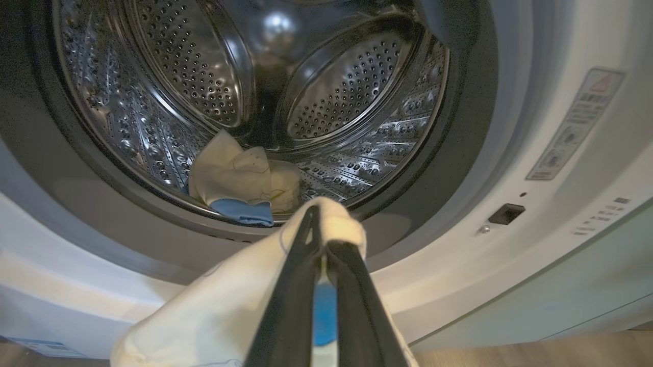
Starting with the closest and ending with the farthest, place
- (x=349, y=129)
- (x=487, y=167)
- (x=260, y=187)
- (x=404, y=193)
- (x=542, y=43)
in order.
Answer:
(x=542, y=43) → (x=487, y=167) → (x=404, y=193) → (x=260, y=187) → (x=349, y=129)

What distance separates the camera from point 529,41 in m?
0.110

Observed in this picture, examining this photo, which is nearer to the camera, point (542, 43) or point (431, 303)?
point (542, 43)

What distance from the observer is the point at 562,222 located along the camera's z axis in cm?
19.0

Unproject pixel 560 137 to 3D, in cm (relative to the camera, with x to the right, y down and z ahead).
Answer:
(14.7, -2.5, 15.1)

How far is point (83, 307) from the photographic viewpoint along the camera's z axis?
227 mm

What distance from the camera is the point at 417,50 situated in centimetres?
43.3

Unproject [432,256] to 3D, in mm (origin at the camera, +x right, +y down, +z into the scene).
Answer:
(104, 79, 244)

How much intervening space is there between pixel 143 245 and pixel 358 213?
8.31 inches

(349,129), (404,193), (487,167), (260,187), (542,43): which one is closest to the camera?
(542,43)

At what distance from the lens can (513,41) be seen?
0.360 feet

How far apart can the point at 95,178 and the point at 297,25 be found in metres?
0.365

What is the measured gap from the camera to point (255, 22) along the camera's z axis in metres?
0.406

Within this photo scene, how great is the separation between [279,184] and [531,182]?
1.025 ft

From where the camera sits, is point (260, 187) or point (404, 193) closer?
point (404, 193)

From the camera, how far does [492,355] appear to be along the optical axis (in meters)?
0.647

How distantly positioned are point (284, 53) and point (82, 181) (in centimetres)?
36.2

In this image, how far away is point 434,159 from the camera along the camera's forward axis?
208mm

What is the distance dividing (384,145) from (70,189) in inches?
16.13

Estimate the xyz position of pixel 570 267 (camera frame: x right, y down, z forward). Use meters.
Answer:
(0.269, 0.100, 0.262)

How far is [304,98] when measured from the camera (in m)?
0.507

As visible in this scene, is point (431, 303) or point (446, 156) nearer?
point (446, 156)

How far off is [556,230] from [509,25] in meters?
0.179
